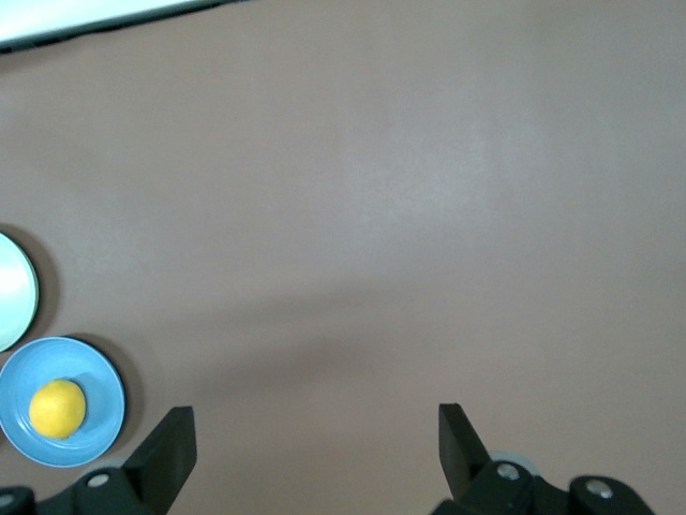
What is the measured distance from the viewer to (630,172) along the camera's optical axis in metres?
0.557

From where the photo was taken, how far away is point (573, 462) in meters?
0.590

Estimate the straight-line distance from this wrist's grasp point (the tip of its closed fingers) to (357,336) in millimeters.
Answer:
440

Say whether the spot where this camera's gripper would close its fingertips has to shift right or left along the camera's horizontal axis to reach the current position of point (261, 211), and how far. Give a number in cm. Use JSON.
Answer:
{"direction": "left", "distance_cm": 11.1}

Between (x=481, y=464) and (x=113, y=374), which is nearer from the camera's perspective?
(x=481, y=464)

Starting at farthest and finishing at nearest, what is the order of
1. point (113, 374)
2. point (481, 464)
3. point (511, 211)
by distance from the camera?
point (113, 374), point (511, 211), point (481, 464)

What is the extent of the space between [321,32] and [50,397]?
63.8cm

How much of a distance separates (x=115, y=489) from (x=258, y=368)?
53.2 cm

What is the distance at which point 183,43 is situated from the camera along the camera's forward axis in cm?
59.0

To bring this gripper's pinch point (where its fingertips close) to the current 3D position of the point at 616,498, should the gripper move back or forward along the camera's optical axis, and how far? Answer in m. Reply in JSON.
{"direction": "back", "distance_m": 0.072}

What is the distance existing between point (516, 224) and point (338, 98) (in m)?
0.304

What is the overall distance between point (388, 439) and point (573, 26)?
24.72 inches

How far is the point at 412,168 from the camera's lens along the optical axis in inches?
22.78

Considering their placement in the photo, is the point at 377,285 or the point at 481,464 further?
the point at 377,285

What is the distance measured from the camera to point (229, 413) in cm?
62.3

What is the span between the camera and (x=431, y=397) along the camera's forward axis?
59.9 centimetres

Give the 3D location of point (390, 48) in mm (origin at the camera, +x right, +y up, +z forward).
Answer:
(62, 290, 569)

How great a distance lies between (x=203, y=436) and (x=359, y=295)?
323 millimetres

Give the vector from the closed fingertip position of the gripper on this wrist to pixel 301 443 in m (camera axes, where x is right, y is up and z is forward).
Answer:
(-0.055, -0.216, 0.454)

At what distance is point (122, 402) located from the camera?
61.3cm

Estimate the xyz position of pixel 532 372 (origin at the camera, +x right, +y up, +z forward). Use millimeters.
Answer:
(265, -161, 585)

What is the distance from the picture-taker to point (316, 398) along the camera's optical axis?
2.005 ft

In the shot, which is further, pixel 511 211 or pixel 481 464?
pixel 511 211

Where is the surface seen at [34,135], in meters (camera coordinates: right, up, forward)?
(-0.466, 0.185, 0.616)

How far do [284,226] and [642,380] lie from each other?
21.58 inches

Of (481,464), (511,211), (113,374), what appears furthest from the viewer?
(113,374)

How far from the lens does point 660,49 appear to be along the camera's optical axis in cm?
54.4
